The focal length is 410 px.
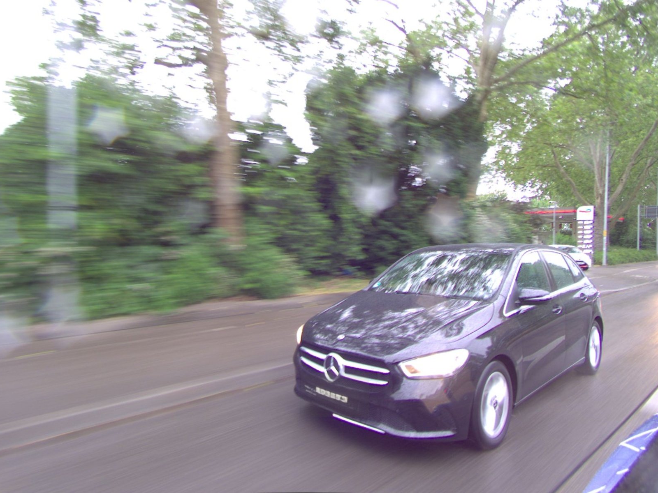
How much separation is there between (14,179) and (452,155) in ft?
39.4

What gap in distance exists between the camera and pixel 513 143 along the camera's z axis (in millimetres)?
34575

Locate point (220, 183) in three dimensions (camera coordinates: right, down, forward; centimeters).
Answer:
(-265, -148, 983)

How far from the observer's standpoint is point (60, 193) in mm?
6556

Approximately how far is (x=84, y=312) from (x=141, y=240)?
3197 mm

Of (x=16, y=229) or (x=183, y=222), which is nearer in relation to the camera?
(x=16, y=229)

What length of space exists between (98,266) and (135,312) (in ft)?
3.37

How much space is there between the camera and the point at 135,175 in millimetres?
8260

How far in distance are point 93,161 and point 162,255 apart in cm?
282

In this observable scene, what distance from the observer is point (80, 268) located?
6.95 meters

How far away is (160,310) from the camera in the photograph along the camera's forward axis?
23.7 ft

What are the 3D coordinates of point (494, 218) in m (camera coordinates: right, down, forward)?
(6.95, -1.14, 17.54)

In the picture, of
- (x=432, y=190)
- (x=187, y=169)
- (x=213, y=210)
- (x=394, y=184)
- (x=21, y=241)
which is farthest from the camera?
(x=394, y=184)

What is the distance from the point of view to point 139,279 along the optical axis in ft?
25.1

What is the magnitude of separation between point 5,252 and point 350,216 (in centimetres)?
867

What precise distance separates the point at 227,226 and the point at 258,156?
5.94ft

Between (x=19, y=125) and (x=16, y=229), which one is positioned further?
(x=19, y=125)

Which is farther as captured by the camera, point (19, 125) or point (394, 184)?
point (394, 184)

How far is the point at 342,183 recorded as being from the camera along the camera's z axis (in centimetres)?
1201

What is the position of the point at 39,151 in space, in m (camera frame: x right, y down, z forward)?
(-4.73, -1.50, 6.40)

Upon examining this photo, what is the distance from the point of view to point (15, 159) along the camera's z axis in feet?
20.9

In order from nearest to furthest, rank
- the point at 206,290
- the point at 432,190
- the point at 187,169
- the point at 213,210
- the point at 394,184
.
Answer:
the point at 206,290, the point at 187,169, the point at 213,210, the point at 432,190, the point at 394,184

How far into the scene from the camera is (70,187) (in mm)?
6670
